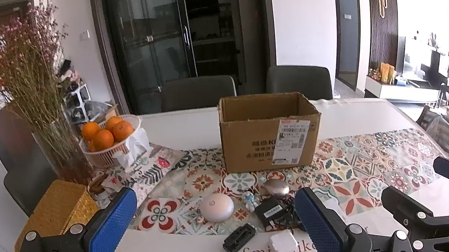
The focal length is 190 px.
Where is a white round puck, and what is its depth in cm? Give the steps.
Location: (217, 207)
Endpoints: (203, 216), (231, 198)
Size in pixels = sqrt((231 - 203)^2 + (216 - 198)^2) = 33 px
Physical size: about 7.0 cm
Distance = focal length * physical size / size in pixels = 190 * 7.0 / 33 = 40.3 cm
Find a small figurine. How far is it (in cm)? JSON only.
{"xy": [250, 199], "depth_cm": 39.3}
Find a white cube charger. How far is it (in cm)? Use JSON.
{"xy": [282, 243], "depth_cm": 28.7}
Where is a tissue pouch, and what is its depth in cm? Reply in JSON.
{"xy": [147, 166], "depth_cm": 47.2}
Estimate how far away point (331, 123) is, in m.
0.627
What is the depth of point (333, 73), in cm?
151.2
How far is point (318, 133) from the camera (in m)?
0.587
